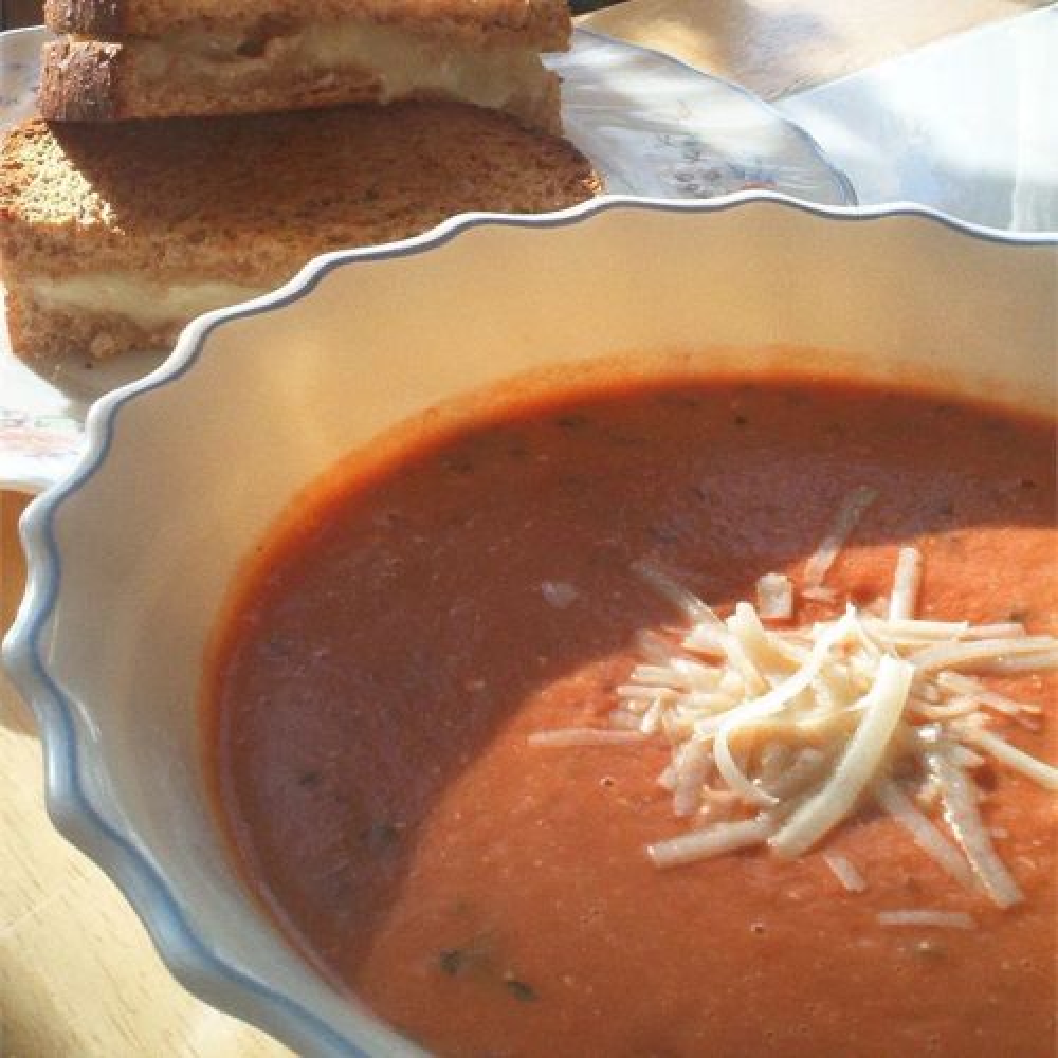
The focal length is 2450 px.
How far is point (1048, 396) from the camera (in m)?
0.38
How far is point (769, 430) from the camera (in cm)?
36.8
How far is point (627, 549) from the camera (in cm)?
34.2
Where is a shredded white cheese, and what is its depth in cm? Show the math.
Location: (851, 760)
Edge pixels: (794, 855), (910, 665)
Span in the image = sqrt((910 - 794)**2 + (855 - 665)**2) = 223 px
Real span ~ 2.8 cm
Depth = focal length * real span / span in the image = 2450 * 2.8 / 223 = 30.8 cm
